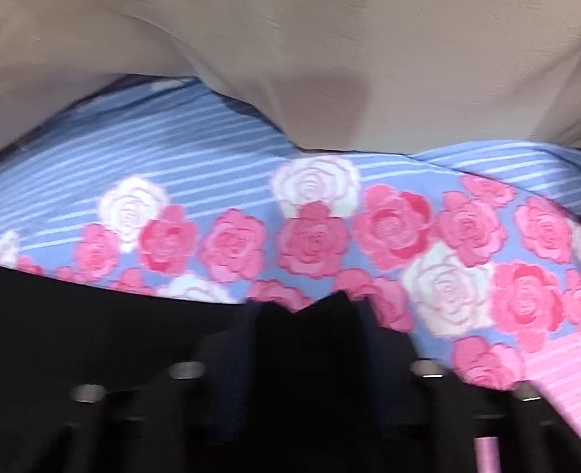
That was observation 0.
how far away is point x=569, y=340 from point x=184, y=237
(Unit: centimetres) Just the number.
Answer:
19
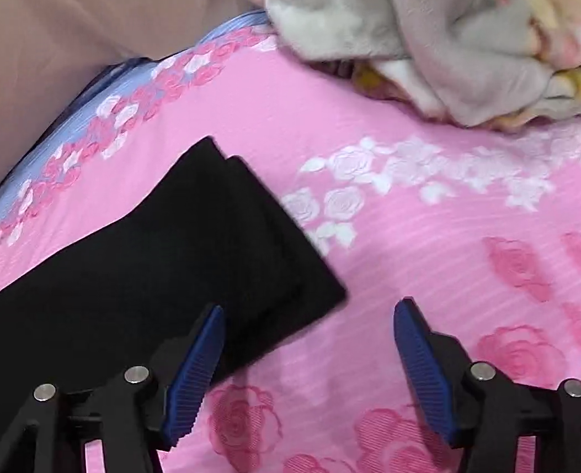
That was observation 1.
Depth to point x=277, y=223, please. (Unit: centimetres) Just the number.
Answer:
15
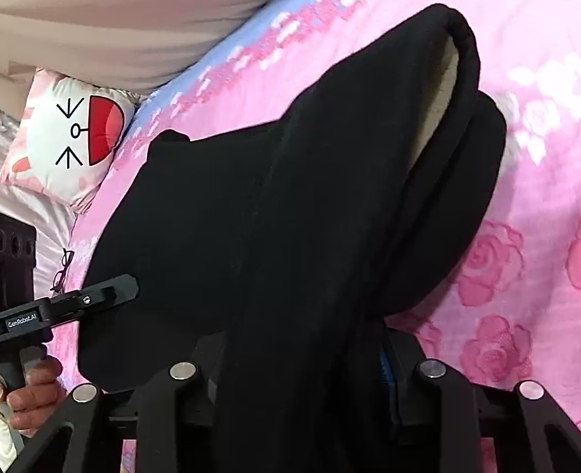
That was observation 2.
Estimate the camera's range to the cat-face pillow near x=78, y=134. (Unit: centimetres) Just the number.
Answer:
75
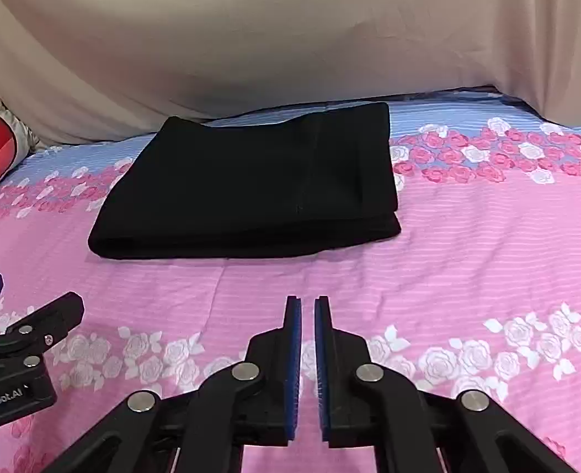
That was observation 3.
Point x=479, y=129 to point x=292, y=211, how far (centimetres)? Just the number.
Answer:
31
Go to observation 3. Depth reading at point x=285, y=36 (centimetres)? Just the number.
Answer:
35
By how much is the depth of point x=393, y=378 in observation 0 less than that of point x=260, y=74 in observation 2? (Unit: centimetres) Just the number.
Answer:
30
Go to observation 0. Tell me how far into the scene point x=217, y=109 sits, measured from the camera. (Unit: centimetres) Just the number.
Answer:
18
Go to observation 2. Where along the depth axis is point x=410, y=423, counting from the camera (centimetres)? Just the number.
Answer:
7
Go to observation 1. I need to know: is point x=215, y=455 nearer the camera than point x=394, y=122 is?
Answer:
yes
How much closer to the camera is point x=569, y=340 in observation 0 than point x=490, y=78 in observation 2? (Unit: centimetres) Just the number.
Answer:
4
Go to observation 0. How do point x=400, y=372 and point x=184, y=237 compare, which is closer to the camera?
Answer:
point x=400, y=372
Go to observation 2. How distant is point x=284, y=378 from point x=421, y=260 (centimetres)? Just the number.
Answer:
7
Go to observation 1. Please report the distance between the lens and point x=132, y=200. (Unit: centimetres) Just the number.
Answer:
23
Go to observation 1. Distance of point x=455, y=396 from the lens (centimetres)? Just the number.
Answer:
7
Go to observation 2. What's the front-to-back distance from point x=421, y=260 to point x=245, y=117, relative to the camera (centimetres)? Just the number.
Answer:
23
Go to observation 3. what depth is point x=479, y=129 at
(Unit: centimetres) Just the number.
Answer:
39
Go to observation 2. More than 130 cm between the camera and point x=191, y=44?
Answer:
no
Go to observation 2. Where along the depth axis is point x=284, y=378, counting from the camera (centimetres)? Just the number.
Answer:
8
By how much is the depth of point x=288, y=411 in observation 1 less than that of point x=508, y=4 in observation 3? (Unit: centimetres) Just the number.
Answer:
16
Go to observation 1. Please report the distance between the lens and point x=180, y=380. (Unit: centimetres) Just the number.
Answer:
8
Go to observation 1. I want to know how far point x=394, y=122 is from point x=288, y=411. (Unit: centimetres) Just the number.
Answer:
18
